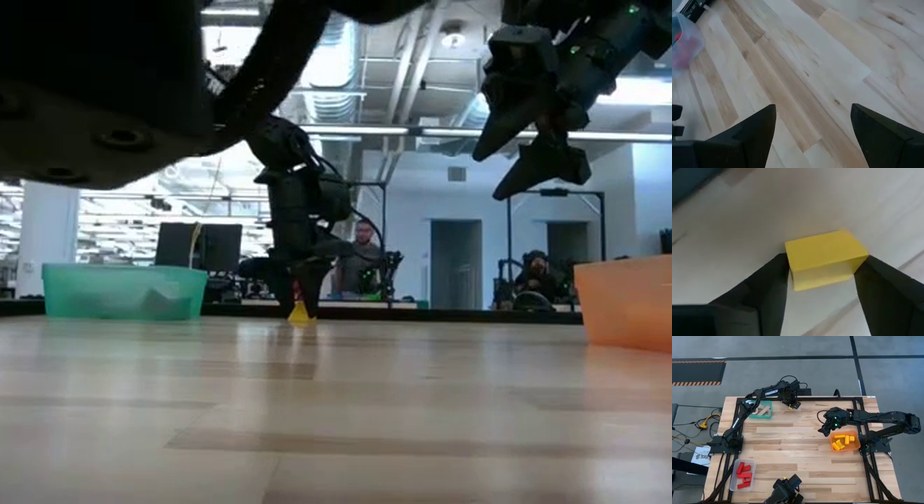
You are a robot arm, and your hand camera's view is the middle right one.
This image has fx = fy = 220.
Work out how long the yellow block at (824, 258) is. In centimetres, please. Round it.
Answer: about 3cm
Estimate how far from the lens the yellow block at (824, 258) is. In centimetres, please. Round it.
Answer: about 9cm
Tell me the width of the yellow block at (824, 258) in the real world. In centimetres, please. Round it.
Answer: about 2cm
